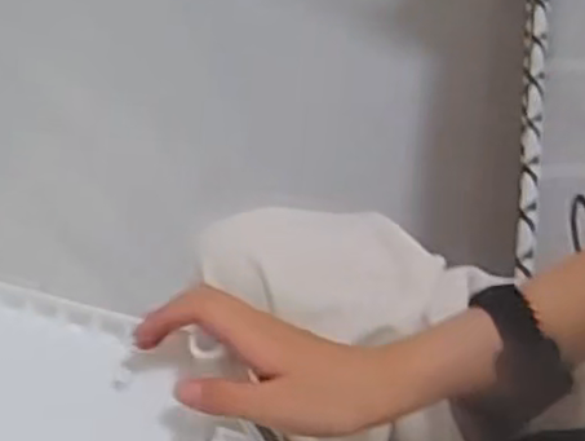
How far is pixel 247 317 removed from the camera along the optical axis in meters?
0.452

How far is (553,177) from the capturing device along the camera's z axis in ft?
2.544

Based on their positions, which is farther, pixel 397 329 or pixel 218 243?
pixel 218 243

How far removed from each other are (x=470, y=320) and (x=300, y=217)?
299 mm

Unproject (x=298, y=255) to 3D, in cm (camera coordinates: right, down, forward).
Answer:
(0.5, 2.8, 69.7)

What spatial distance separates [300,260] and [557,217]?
23.9 cm

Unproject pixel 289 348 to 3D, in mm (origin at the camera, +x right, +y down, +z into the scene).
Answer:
(-1, 65, 439)

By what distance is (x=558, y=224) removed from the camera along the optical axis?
75.0 cm

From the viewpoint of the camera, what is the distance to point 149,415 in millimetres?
646

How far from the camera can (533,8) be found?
886 mm

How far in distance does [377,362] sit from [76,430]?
0.956ft

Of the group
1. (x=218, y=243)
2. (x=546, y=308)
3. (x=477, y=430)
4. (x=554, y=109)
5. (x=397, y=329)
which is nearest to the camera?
(x=546, y=308)

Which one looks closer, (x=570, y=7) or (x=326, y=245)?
(x=326, y=245)

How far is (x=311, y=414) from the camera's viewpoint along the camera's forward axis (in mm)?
429

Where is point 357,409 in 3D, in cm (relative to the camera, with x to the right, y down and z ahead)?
(3.2, 9.5, 43.3)

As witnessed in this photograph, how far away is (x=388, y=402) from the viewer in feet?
1.427

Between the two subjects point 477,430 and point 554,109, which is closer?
point 477,430

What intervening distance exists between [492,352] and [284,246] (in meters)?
0.288

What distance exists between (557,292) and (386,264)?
0.240 metres

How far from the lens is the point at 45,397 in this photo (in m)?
0.631

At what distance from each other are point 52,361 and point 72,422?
0.153 feet

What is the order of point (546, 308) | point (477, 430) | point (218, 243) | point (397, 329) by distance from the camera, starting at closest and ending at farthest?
1. point (546, 308)
2. point (477, 430)
3. point (397, 329)
4. point (218, 243)

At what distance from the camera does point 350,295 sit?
65.9cm
